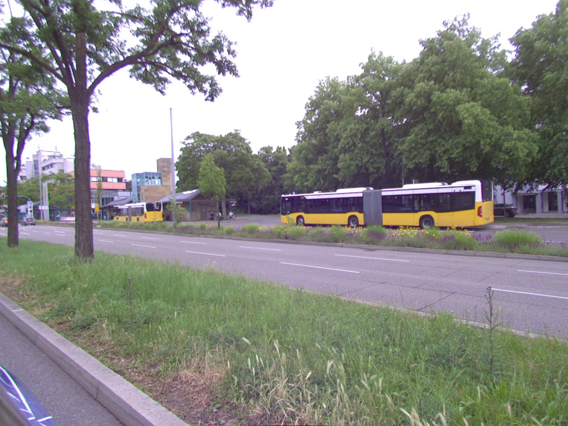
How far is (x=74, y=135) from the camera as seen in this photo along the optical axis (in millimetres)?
9465

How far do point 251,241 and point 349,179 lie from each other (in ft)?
51.1

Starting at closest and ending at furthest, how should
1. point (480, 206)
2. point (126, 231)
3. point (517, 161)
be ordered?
point (480, 206) < point (517, 161) < point (126, 231)

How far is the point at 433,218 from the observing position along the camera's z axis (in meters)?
22.7

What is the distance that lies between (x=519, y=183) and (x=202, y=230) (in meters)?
26.0

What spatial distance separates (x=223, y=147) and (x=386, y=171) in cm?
2590

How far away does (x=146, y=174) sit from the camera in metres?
67.3

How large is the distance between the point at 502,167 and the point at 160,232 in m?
27.7

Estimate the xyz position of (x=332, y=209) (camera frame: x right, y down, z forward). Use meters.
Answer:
(4.05, -0.26, 29.43)

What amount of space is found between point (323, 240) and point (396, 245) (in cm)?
408

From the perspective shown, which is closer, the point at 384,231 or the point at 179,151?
the point at 384,231

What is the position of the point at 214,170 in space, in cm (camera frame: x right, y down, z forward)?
(-514, -304, 2639)

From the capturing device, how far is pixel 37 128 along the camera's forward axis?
14.7 m

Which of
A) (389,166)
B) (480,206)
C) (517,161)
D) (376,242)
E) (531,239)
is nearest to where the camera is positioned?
(531,239)

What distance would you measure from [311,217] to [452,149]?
12.4m

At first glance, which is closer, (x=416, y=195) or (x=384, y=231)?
(x=384, y=231)

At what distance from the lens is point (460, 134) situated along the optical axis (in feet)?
79.5

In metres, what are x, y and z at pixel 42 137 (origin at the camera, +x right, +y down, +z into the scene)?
(-10.36, -3.16, 15.58)

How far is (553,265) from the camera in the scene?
9747 millimetres

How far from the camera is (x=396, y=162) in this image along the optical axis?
29627 mm

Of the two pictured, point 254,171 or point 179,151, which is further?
point 254,171

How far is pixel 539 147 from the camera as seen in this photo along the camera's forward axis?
71.3ft

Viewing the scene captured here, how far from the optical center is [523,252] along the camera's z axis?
38.7ft
